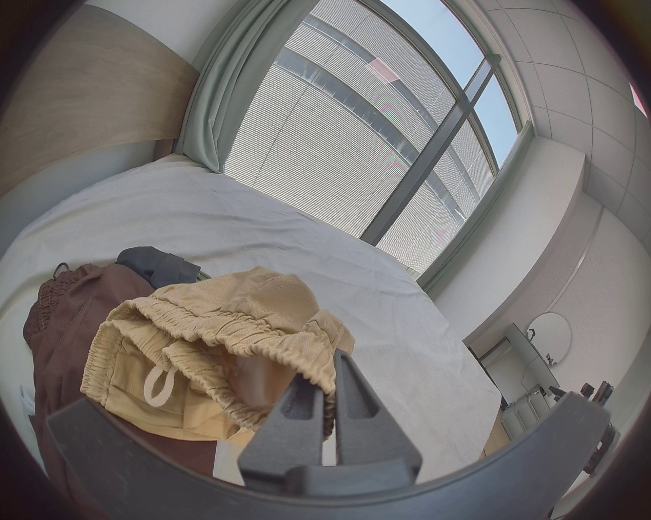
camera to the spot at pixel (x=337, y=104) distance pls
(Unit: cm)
90.5
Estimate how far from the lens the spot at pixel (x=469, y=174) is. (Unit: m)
1.392
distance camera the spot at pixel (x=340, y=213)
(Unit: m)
1.421
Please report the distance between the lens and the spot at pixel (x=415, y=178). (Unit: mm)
1283
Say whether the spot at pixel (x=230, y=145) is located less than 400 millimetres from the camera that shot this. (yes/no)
No.
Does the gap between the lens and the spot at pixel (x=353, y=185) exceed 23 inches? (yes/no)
Yes.
